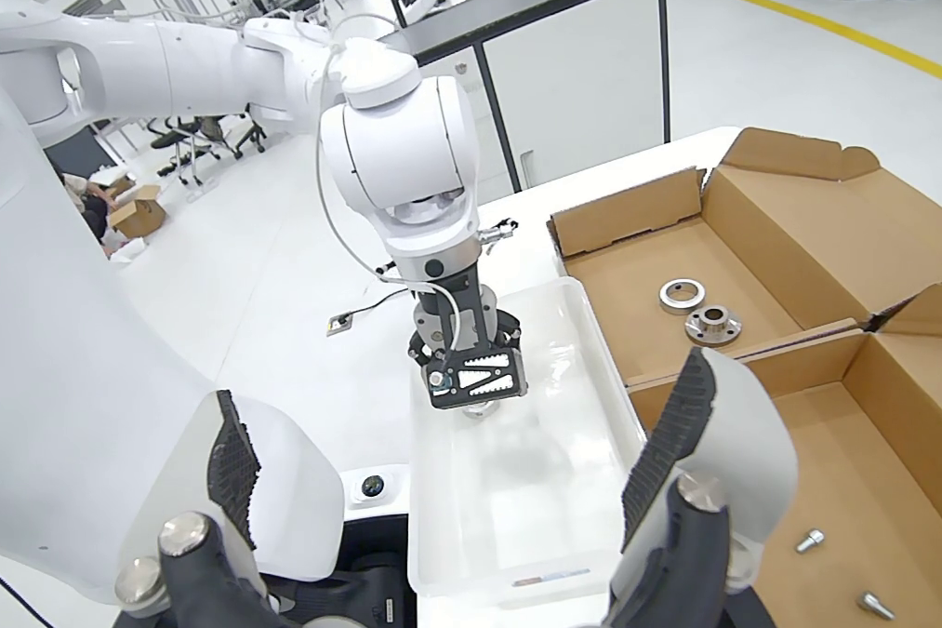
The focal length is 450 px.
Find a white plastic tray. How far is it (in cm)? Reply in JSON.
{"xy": [516, 496], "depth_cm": 44.4}
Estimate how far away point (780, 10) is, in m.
2.65
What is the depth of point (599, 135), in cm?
100.8
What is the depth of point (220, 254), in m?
3.14
